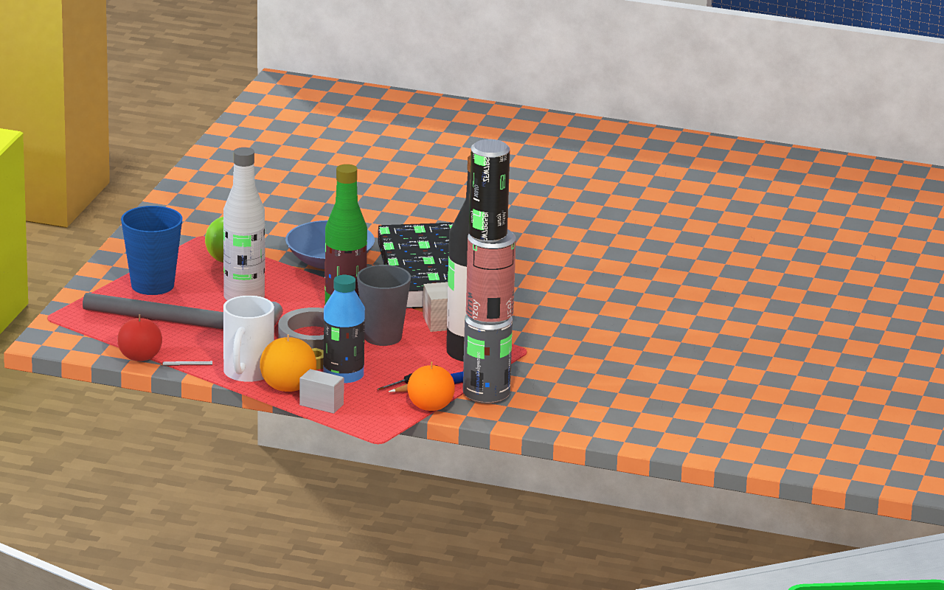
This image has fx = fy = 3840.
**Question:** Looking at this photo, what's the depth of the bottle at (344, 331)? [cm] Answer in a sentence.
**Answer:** The distance between the camera and the bottle at (344, 331) comes out to 533 centimetres.

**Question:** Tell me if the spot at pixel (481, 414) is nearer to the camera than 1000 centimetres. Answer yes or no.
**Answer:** yes

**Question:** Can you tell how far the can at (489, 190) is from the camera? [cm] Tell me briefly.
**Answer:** The depth at the can at (489, 190) is 518 centimetres.

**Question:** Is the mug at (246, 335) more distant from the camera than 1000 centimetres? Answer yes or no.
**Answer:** no

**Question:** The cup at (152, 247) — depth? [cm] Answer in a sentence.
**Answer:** From where the picture was taken, the cup at (152, 247) is about 555 centimetres away.

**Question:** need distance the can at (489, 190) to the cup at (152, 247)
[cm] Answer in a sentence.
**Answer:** The cup at (152, 247) lies at a distance from the can at (489, 190) of about 62 centimetres.

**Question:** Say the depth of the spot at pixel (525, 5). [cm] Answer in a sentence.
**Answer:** The camera is separated from the spot at pixel (525, 5) by 618 centimetres.

